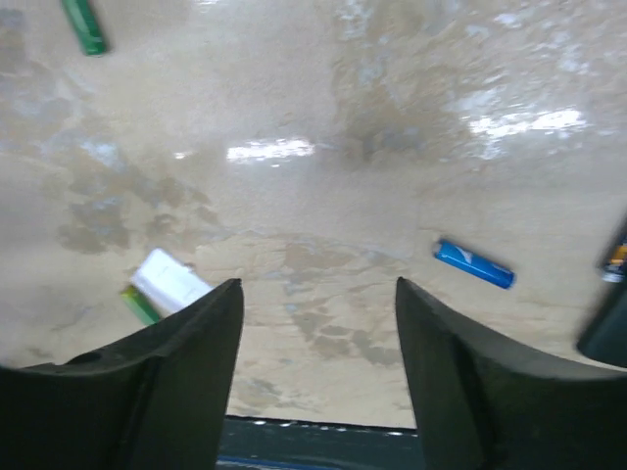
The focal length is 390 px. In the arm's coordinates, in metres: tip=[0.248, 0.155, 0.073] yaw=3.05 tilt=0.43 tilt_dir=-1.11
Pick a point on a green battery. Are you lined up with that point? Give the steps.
Green battery: pixel (81, 19)
Spot straight below the gripper: (347, 215)
Gap right in the image: about -0.122 m
Gap up in the image: about 0.091 m
Image right, in the arm's axes = (cos(yaw), sin(yaw)) = (cos(3.05), sin(3.05)) = (-0.996, 0.091)
Image up, in the arm's axes = (-sin(yaw), cos(yaw)) = (-0.091, -0.996)
Move = gap right * image right + gap up * image up = -0.122 * (-0.996, 0.091) + 0.091 * (-0.091, -0.996) = (0.113, -0.102) m
Goal = tip + move = (0.248, 0.155) + (0.113, -0.102) = (0.361, 0.053) m
Distance to move = sqrt(0.113^2 + (-0.102)^2) = 0.152 m
Lined up (within 0.02 m)? 0.152 >= 0.02, so no
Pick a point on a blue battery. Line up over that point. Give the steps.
Blue battery: pixel (447, 252)
Spot straight below the gripper: (347, 215)
Gap right in the image: about 0.053 m
Gap up in the image: about -0.014 m
Image right, in the arm's axes = (cos(yaw), sin(yaw)) = (cos(3.05), sin(3.05)) = (-0.996, 0.091)
Image up, in the arm's axes = (-sin(yaw), cos(yaw)) = (-0.091, -0.996)
Move = gap right * image right + gap up * image up = 0.053 * (-0.996, 0.091) + (-0.014) * (-0.091, -0.996) = (-0.052, 0.019) m
Goal = tip + move = (0.248, 0.155) + (-0.052, 0.019) = (0.196, 0.174) m
Distance to move = sqrt((-0.052)^2 + 0.019^2) = 0.055 m
Lined up before moving (within 0.02 m)? 0.055 >= 0.02, so no
